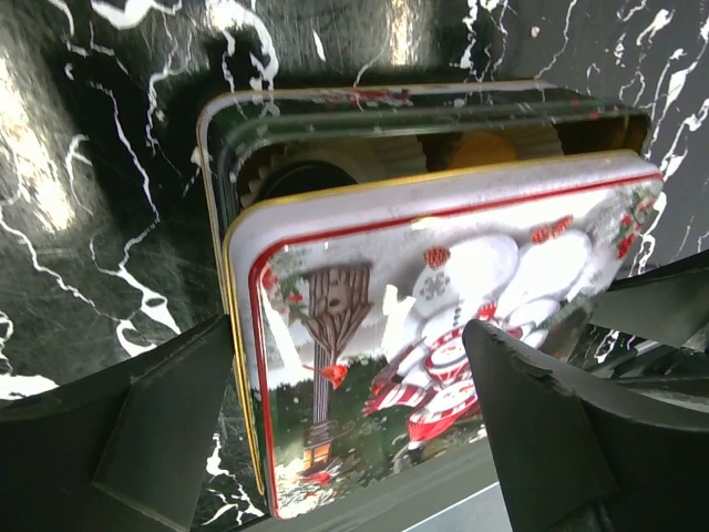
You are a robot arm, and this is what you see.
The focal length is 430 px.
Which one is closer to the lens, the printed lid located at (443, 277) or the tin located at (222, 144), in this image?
The tin.
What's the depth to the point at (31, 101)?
About 13.0 centimetres.
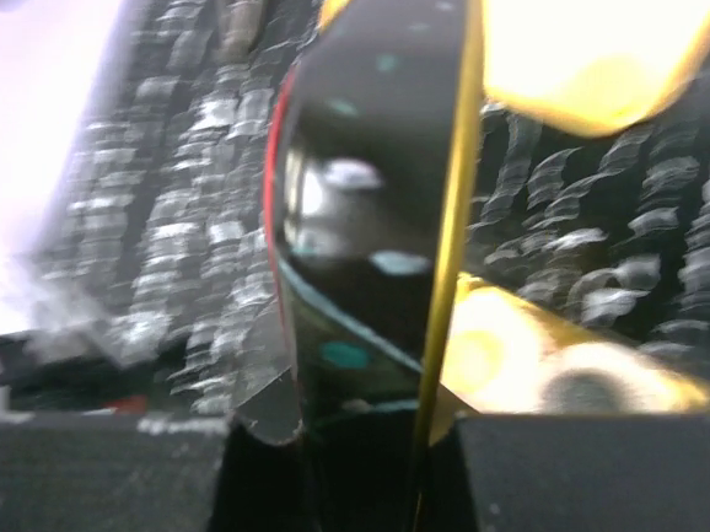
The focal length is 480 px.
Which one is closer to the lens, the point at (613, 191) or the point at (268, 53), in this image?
The point at (613, 191).
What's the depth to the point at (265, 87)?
About 51.5 centimetres.
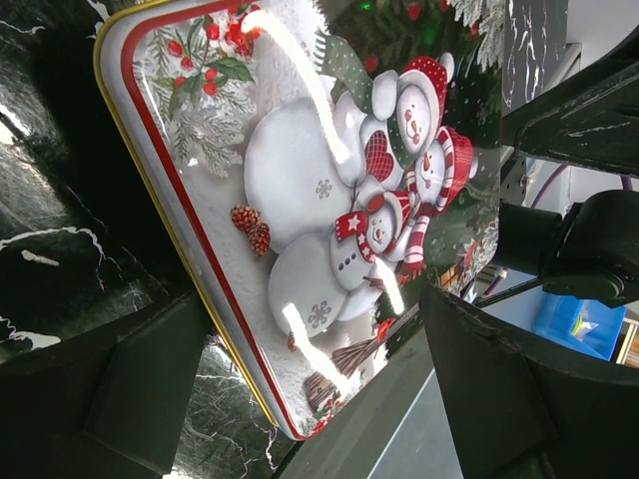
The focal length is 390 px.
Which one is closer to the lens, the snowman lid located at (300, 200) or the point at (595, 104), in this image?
The snowman lid located at (300, 200).
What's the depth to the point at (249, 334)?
About 12.9 centimetres.
